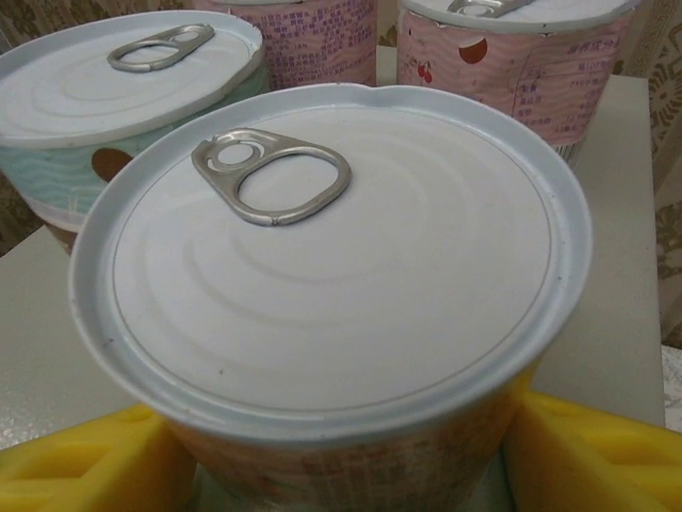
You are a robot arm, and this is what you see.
Operator: Quick one: depth of point (131,18)? A rough figure will do. Spell it out.
Robot: Thirteen centimetres
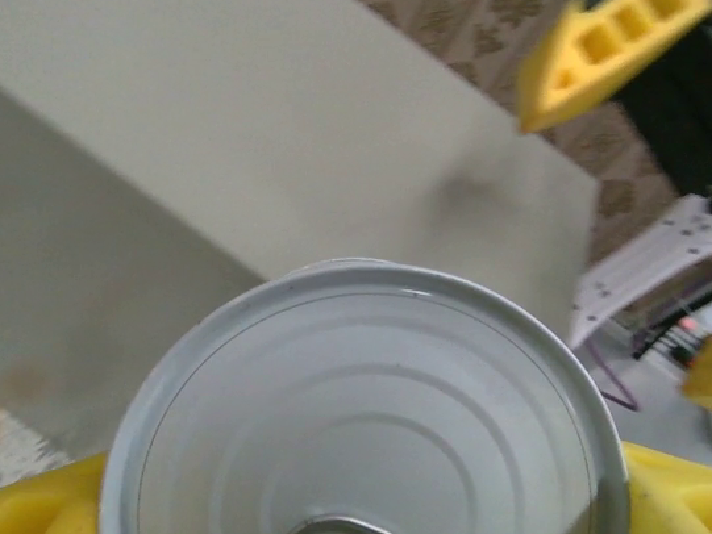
Operator: Quick one: depth of point (459,489)? A rough figure will do. Spell it out.
Robot: Seven centimetres
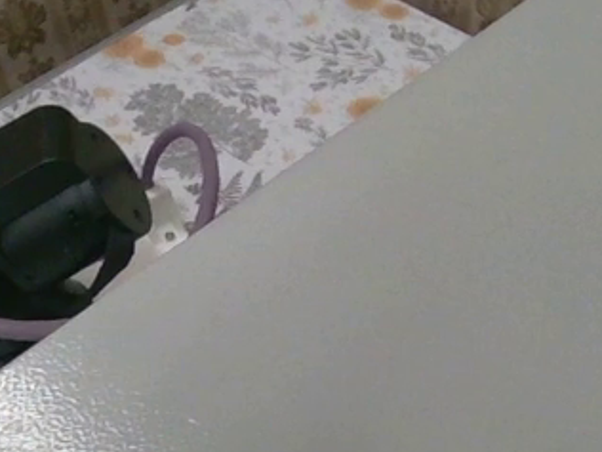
Operator: Quick one: depth of point (475,157)? A rough figure will do. Spell it out.
Robot: Nineteen centimetres
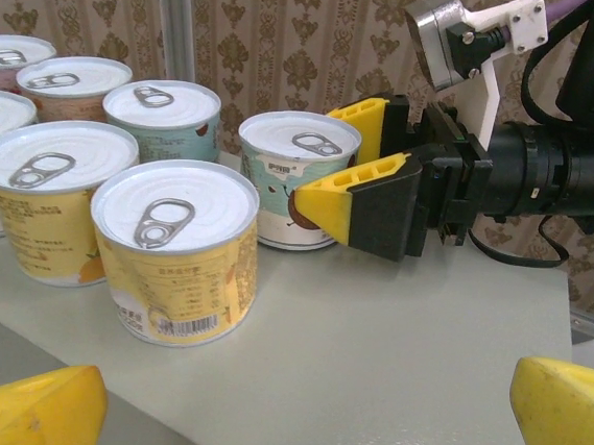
Operator: Quick one: depth of point (54,277)? A rough figure will do. Spell it out.
Robot: Twenty-one centimetres
